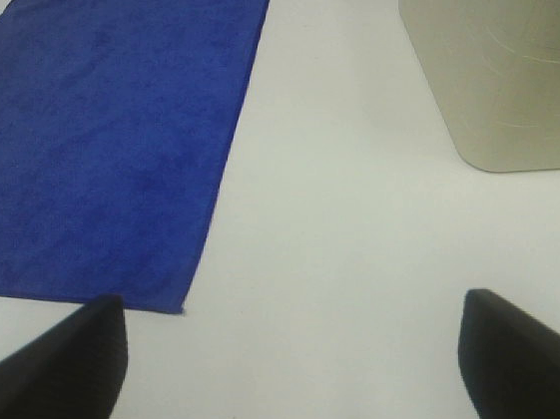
**At which pixel can you see a beige bin, and how far away, in cm?**
510,77, 37.2 cm

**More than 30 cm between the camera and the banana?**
Not in the image

